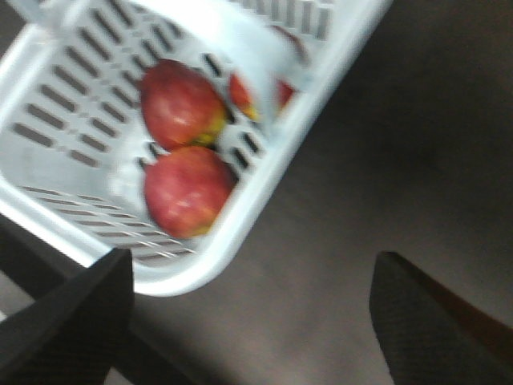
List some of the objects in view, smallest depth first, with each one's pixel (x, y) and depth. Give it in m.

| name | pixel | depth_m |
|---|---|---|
| red apple | [186, 188] | 0.311 |
| white plastic basket | [73, 135] | 0.323 |
| red apple | [180, 107] | 0.325 |
| red apple | [240, 97] | 0.344 |

